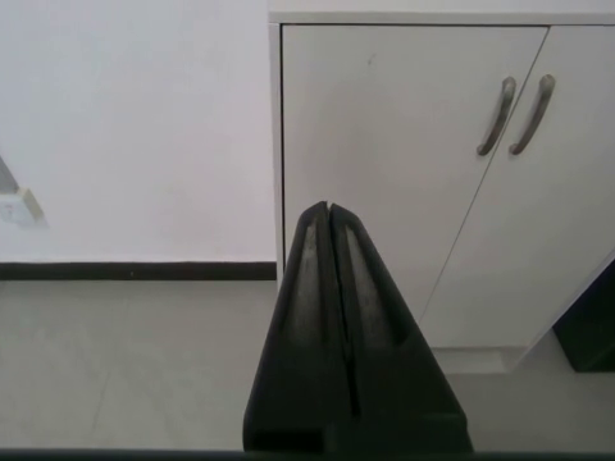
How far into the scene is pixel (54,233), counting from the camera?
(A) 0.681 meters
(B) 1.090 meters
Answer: (B)
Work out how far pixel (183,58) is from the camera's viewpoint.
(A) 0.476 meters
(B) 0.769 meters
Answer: (B)
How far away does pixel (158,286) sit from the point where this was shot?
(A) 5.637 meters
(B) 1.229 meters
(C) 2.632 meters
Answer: (B)
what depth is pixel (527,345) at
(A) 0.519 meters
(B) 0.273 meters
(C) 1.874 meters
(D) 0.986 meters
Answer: (D)
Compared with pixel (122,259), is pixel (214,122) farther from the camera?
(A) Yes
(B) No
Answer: (B)
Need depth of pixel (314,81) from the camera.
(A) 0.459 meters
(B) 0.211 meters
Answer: (A)
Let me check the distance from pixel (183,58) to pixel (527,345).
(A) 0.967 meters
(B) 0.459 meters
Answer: (A)
